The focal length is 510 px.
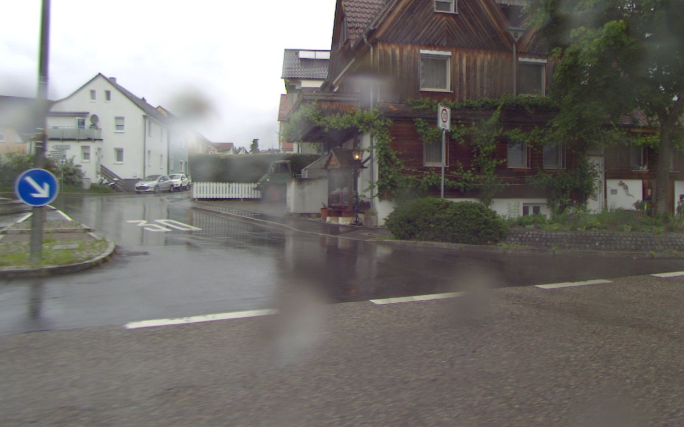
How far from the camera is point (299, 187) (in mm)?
19035

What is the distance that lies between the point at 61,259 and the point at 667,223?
13271 mm

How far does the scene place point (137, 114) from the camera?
4591 cm

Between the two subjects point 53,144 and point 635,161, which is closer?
point 635,161

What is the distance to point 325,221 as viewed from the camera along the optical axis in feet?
56.5

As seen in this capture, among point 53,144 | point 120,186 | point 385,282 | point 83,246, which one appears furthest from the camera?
point 120,186

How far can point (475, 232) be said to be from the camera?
40.9 ft

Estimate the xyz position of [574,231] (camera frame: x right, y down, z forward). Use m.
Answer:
(5.59, 0.41, 12.18)

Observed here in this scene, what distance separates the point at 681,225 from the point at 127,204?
43656mm

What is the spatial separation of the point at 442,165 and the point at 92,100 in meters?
39.1

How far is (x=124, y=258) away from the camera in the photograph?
8990 millimetres

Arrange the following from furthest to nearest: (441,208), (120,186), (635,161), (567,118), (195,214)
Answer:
(120,186), (195,214), (635,161), (567,118), (441,208)

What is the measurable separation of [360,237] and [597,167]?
9138 millimetres

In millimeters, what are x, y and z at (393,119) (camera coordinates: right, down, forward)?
(1740, -3014, 16907)

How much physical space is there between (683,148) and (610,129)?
294 cm

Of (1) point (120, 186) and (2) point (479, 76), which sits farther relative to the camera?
(1) point (120, 186)

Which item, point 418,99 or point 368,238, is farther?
point 418,99

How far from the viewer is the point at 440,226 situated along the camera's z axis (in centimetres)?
1287

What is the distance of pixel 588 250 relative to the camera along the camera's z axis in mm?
11650

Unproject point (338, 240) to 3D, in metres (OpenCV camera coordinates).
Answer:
(-0.12, 0.86, 17.14)

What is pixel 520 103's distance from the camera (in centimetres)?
1776

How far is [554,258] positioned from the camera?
1207 cm

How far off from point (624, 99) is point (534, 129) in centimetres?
308
